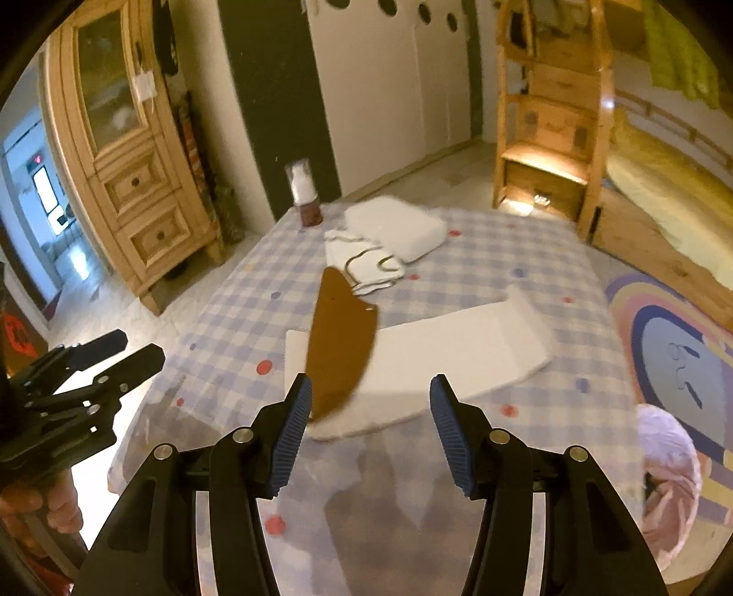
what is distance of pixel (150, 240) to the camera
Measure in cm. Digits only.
82.6

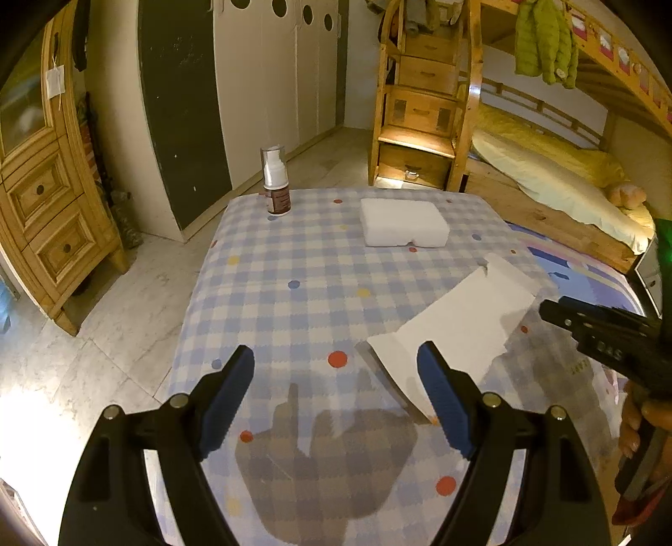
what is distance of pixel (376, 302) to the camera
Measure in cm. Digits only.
23.8

